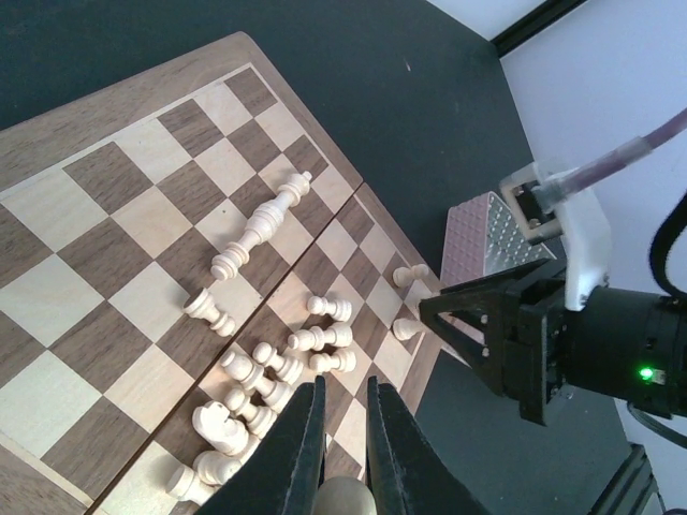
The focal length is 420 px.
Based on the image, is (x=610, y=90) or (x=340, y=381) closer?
(x=340, y=381)

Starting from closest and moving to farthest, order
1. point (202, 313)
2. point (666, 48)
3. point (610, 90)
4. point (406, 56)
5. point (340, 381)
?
point (202, 313) → point (340, 381) → point (406, 56) → point (666, 48) → point (610, 90)

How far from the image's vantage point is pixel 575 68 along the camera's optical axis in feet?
2.309

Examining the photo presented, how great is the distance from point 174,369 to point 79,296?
0.054 meters

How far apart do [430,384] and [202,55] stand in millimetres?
309

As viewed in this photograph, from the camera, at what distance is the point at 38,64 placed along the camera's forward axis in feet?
0.746

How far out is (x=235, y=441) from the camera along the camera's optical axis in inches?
7.88

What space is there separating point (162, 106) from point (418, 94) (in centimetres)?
34.0

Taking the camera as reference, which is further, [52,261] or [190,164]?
[190,164]

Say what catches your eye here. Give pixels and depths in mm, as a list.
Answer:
- board (97, 247): 199 mm

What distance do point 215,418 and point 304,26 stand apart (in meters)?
0.354

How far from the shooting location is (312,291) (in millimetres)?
278

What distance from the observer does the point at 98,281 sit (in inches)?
7.67

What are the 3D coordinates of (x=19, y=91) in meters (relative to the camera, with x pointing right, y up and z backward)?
(-0.170, 0.088, -0.218)

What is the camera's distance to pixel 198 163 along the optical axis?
0.248 metres

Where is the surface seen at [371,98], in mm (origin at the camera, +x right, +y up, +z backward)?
(27, 167, -433)

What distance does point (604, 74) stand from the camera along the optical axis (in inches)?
26.51

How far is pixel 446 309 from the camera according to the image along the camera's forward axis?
0.890ft
